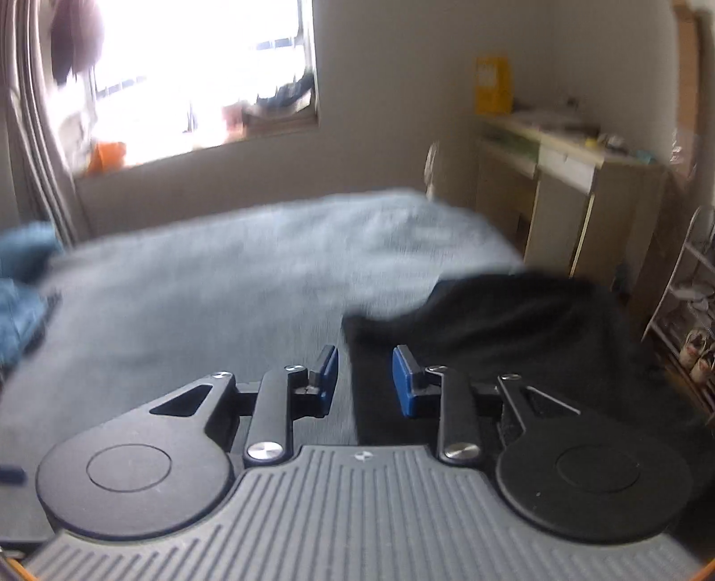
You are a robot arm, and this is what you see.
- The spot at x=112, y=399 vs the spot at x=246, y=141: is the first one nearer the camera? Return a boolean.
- True
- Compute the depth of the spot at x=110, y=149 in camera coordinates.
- Measured from the camera, the spot at x=110, y=149 is 1.39 meters away.
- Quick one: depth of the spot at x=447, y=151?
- In camera coordinates, the spot at x=447, y=151 has a depth of 1.57 meters.
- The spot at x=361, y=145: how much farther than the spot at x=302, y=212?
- The spot at x=361, y=145 sits deeper in the scene than the spot at x=302, y=212, by 0.64 meters.
